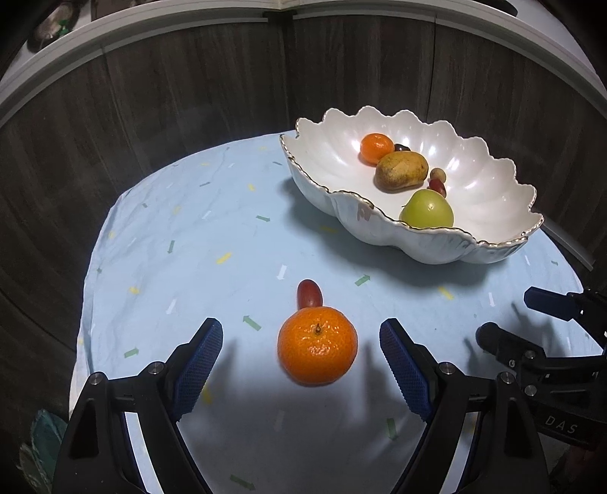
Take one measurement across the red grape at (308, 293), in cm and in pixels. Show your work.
True size ≈ 1.7 cm
Edges: (296, 295), (321, 291)
Apparent size = √((321 − 296)² + (295 − 291)²) = 25 px
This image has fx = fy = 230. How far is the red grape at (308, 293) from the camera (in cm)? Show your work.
Depth = focal length × true size / apparent size = 230 × 1.7 / 25 = 15.6 cm
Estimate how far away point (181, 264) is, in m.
0.192
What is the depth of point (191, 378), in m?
0.074
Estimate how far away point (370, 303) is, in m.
0.163
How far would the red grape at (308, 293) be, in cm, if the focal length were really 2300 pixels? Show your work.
Depth = focal length × true size / apparent size = 2300 × 1.7 / 25 = 156.4 cm
